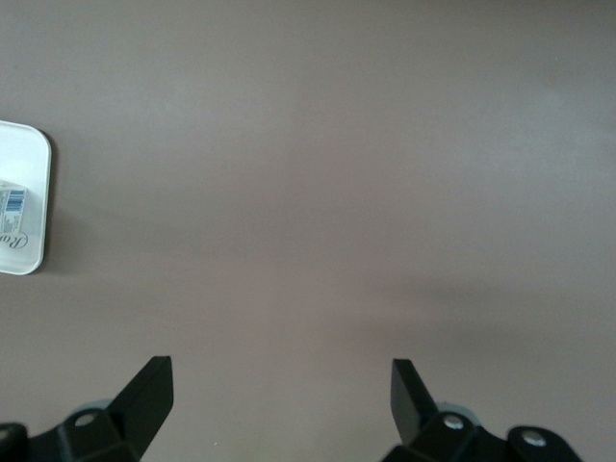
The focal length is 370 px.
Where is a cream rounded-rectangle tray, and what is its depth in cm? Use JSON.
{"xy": [24, 146], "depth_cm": 53.3}
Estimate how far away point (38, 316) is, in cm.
57.5
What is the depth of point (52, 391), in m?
0.593
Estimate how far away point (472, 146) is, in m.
0.537
